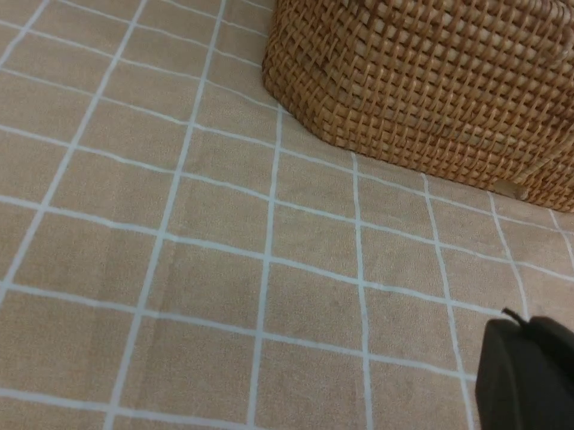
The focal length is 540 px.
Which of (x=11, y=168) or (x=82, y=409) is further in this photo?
(x=11, y=168)

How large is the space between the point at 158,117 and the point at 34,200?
8.8 centimetres

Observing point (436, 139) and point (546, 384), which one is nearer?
point (546, 384)

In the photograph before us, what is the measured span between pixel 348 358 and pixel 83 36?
239 mm

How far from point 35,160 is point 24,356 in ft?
0.318

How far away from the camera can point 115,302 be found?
21.7 centimetres

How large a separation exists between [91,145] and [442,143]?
205 millimetres

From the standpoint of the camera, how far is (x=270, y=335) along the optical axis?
23.1cm

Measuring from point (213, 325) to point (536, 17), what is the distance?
0.709 ft

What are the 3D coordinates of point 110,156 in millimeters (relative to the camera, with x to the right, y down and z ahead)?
(-86, -28, 268)

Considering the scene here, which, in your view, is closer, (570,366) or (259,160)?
(570,366)

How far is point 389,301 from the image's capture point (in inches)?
10.56

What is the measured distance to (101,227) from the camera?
9.38 inches

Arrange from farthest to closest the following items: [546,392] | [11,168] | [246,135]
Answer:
[246,135]
[11,168]
[546,392]

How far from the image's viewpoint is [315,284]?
25.9 cm

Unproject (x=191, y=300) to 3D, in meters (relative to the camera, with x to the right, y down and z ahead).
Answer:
(-0.040, 0.036, 0.229)

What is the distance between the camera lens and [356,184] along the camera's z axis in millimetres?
323

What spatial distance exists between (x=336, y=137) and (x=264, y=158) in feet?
0.173

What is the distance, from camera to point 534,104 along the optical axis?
1.009ft

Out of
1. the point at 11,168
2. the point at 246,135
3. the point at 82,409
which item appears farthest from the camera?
the point at 246,135

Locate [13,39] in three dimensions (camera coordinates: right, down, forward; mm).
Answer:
(-147, -95, 301)

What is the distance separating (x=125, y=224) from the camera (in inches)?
9.61

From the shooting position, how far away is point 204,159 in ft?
0.955
